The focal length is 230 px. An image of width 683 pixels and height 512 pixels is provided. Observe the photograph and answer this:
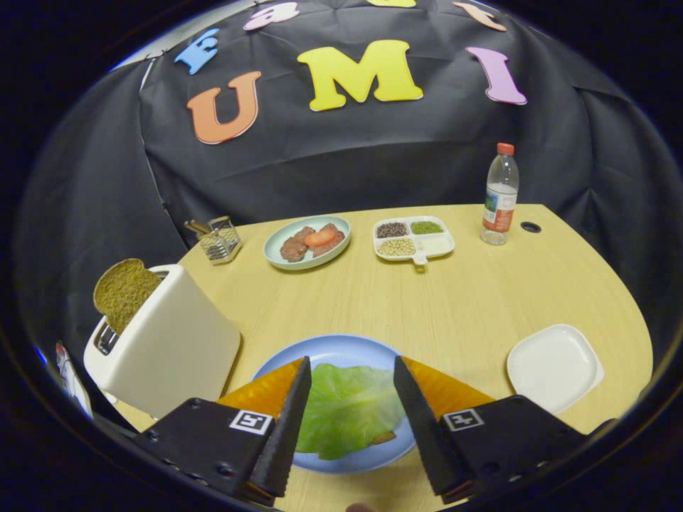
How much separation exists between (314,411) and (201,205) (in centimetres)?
92.1

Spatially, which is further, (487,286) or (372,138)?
(372,138)

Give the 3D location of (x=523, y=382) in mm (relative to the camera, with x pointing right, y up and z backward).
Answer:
(202, -165, -152)

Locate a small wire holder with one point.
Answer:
(218, 238)

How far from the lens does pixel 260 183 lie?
0.73 m

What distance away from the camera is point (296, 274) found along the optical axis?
446 millimetres

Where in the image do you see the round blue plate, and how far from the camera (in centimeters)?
(338, 349), 26.4 centimeters

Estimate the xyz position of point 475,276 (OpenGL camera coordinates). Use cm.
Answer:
(22.6, -3.9, -34.0)

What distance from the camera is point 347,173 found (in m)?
0.70

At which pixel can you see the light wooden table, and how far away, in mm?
(467,306), 289 mm

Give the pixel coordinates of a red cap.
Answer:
(505, 149)

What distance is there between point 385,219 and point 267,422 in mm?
567

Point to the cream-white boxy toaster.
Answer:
(163, 348)

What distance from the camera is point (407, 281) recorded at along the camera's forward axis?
367 mm

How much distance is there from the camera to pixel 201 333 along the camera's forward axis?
8.68 inches

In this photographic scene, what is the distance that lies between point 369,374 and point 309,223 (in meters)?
0.46

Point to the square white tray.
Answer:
(555,366)

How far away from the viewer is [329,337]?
27.0 cm

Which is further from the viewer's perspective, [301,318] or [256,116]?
[256,116]

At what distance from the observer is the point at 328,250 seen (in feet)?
1.53

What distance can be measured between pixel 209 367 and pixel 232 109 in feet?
2.81

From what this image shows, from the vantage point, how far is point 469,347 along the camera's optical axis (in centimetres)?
22.9

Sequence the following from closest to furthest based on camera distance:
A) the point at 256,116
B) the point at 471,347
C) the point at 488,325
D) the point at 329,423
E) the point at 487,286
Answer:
the point at 329,423 < the point at 471,347 < the point at 488,325 < the point at 487,286 < the point at 256,116
